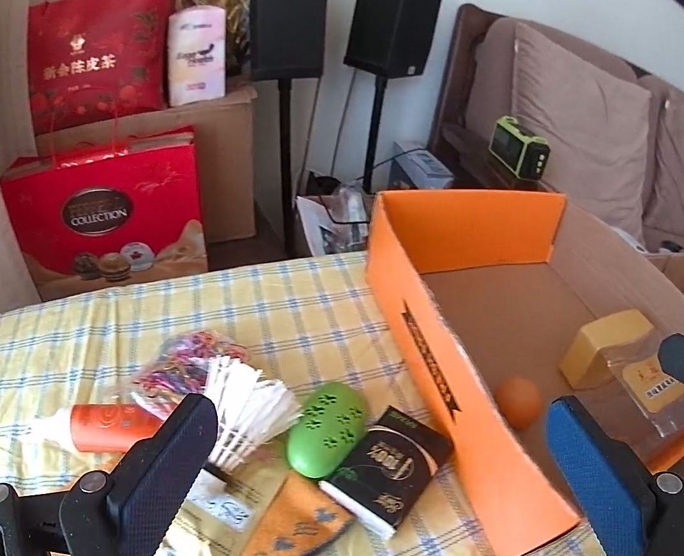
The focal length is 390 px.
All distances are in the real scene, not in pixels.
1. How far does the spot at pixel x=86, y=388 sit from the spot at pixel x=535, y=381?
approximately 374 millimeters
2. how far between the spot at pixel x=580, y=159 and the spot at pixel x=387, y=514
approximately 919 millimeters
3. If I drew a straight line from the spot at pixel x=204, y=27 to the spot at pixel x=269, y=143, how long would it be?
approximately 400 millimeters
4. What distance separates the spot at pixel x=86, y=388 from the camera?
approximately 259 millimeters
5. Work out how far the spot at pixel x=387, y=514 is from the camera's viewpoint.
approximately 191 millimeters
